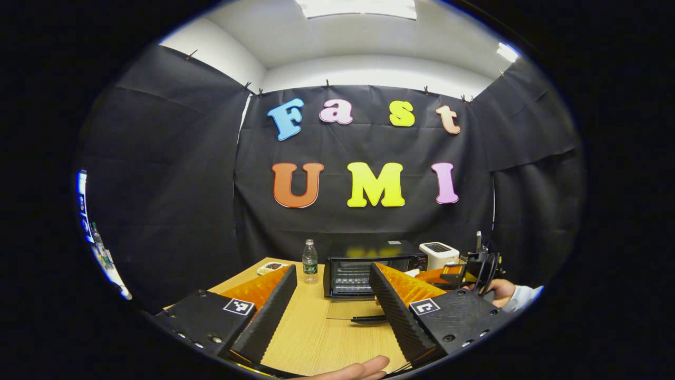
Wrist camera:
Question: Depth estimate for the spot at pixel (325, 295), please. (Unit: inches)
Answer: 18.0 in

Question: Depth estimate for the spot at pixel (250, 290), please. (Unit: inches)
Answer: 3.4 in

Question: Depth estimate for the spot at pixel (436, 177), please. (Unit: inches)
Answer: 35.0 in

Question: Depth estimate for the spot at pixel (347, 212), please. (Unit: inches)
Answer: 35.8 in

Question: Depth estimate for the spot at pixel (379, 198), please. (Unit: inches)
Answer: 36.0 in

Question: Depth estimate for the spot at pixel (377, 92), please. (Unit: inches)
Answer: 38.1 in

